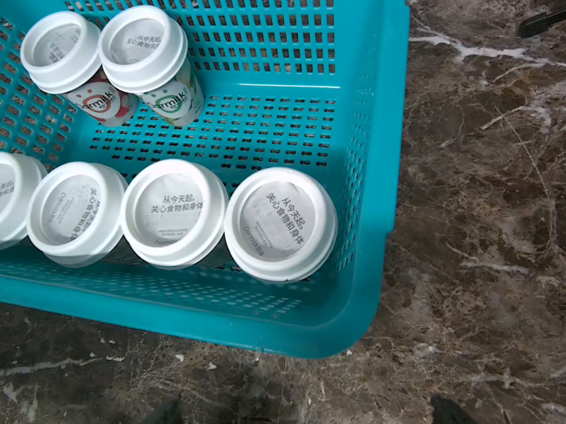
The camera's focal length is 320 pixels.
Operator: Where should a robot be, left or right of the yogurt cup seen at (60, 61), to push it away from the side edge of the picture it's nearest?
Robot: Left
Operator: Which side of the gripper, left or right, faces away from the yogurt cup in the camera image?
Robot: Right
